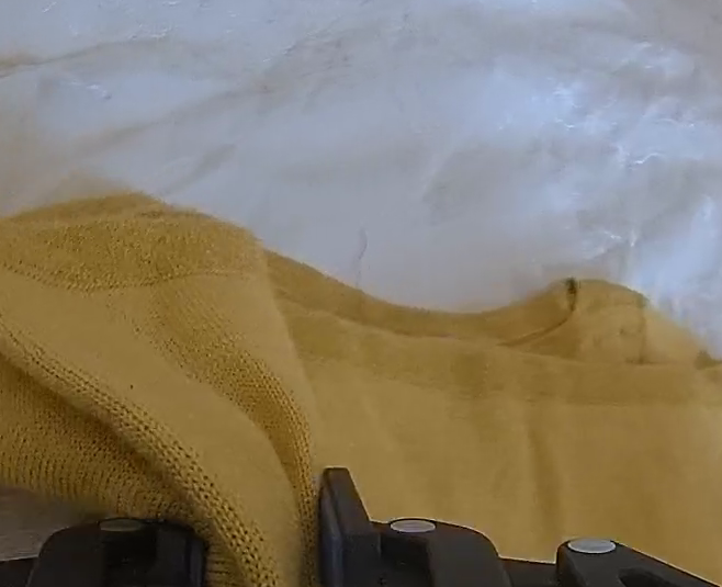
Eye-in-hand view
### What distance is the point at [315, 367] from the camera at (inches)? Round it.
10

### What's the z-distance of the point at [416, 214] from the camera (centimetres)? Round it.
34

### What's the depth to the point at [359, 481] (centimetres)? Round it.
24

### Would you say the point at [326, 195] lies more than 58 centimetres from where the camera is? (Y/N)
N

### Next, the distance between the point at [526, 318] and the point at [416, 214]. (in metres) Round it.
0.06

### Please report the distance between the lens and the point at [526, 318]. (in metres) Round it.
0.34

